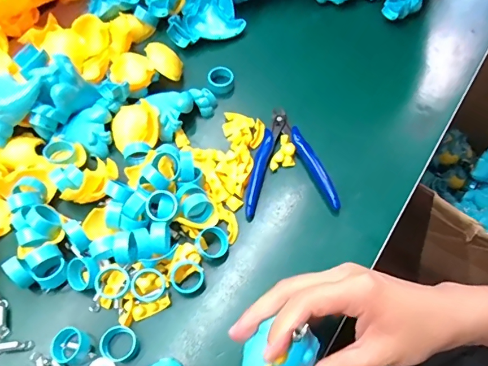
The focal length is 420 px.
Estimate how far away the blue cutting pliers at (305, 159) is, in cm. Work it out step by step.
Opposite edges: (275, 112), (336, 213)
True span parallel to the image plane ~ 10.8 cm
Span in pixels = sqrt((336 - 275)**2 + (213 - 112)**2) = 118 px
Distance = focal length * true span / span in pixels = 420 * 10.8 / 118 = 38.4 cm
